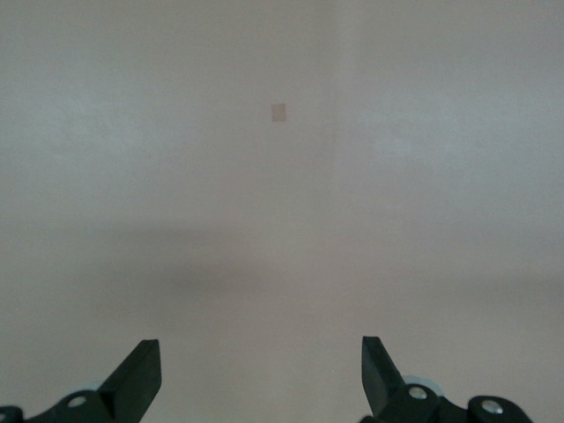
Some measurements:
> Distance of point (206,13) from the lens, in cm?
55.6
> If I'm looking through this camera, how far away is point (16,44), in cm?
57.7
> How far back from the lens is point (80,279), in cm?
62.9
